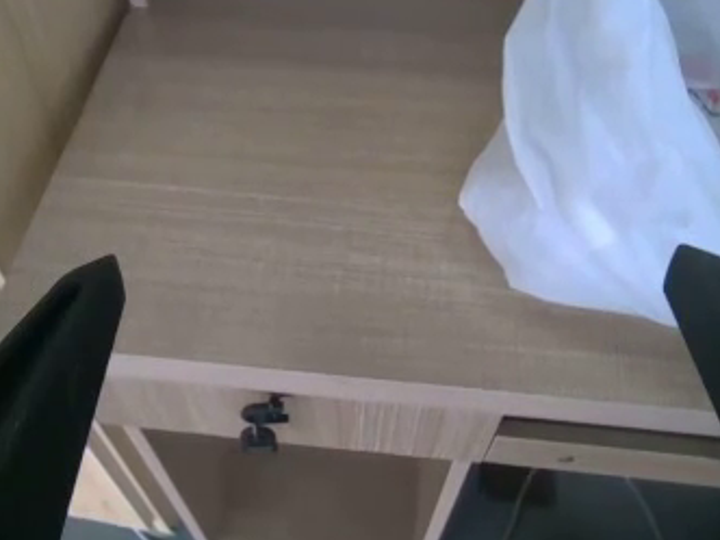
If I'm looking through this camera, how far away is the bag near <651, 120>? It's 373 mm away.
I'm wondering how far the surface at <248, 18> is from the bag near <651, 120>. 343 mm
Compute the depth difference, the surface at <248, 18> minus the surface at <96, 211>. The surface at <248, 18> is 127 mm farther back.
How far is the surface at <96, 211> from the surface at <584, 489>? About 880 mm, straight-line.
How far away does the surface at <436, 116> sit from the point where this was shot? The depth is 525 mm.
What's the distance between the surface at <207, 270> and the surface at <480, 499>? Approximately 765 mm.
